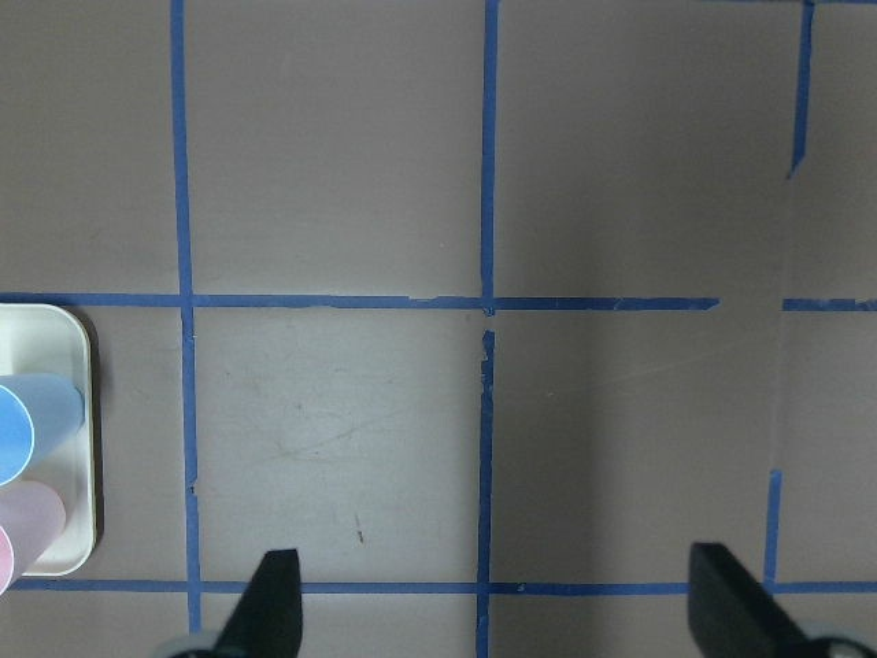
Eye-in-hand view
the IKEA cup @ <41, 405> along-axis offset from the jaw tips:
28.8 centimeters
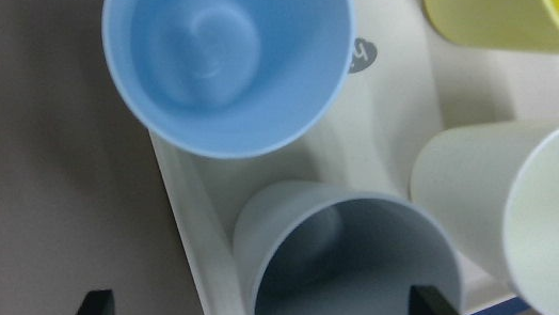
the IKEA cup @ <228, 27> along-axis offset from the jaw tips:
7.8 centimeters
